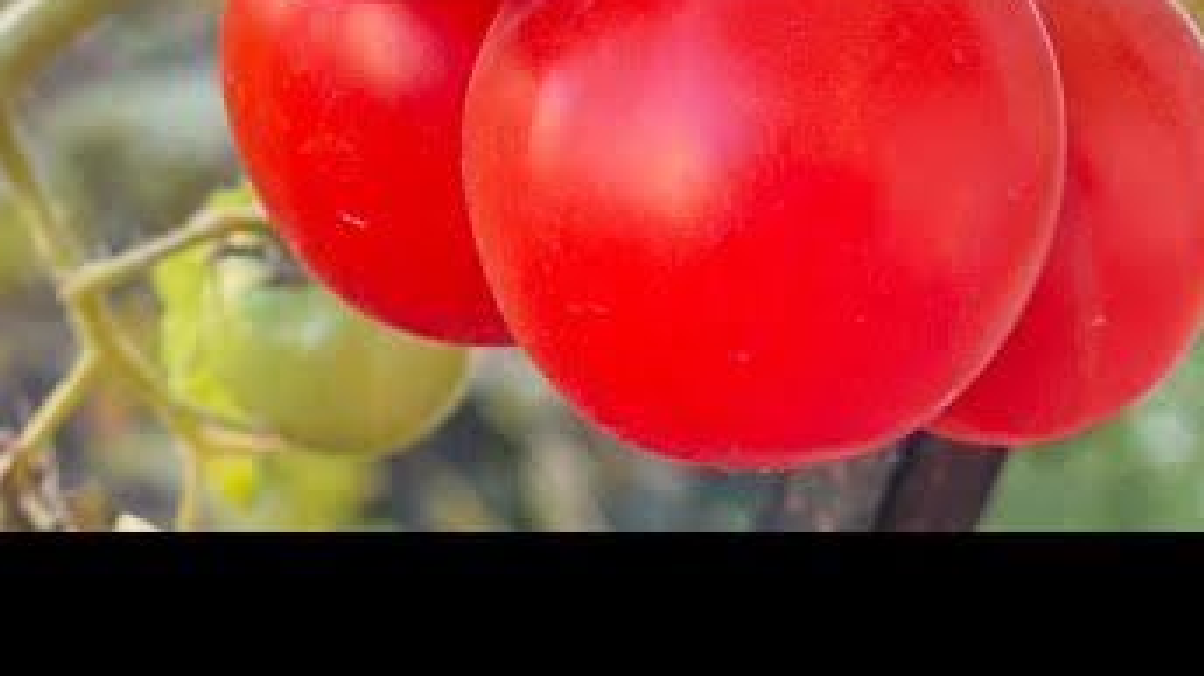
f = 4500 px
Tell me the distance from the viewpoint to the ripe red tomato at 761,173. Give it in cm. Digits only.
44.3
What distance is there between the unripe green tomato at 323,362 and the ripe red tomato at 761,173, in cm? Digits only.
22.5
